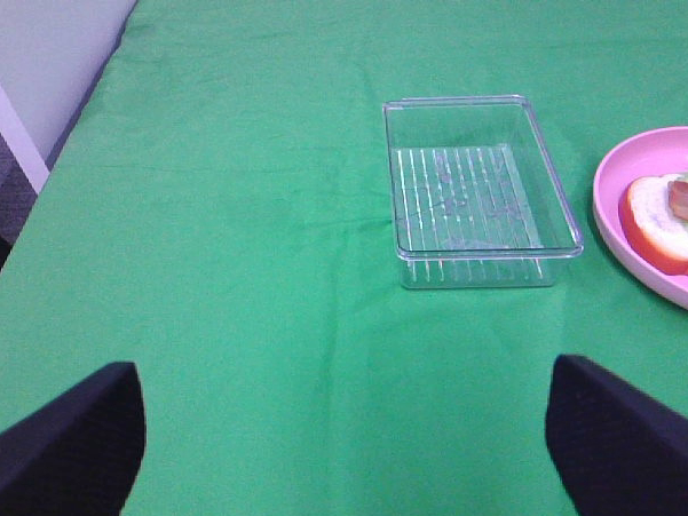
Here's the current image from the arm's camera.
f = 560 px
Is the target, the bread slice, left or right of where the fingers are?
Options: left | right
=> right
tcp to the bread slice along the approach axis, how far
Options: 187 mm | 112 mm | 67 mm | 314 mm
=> 314 mm
